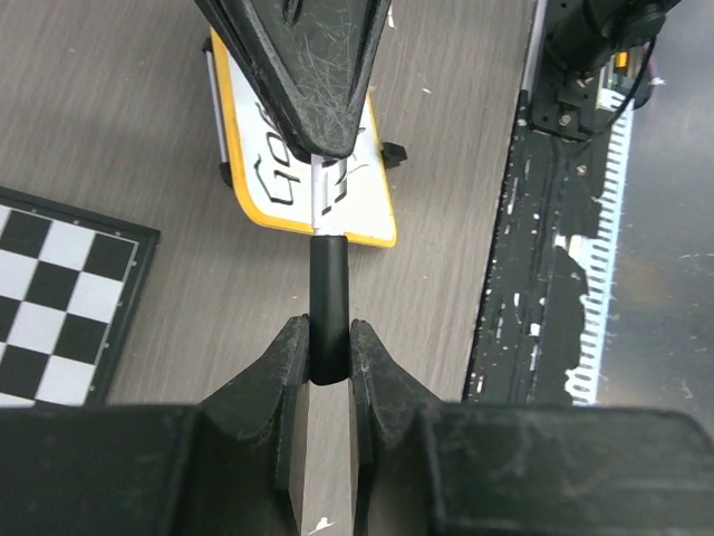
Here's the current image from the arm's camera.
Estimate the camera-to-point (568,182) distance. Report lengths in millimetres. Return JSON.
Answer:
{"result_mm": 509}
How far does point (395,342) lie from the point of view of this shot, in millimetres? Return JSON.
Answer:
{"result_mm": 449}
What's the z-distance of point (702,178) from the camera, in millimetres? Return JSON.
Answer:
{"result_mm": 541}
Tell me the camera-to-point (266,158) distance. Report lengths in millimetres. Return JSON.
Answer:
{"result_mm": 286}
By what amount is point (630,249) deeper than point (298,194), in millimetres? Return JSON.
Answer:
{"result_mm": 201}
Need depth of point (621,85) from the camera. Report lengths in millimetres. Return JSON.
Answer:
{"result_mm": 537}
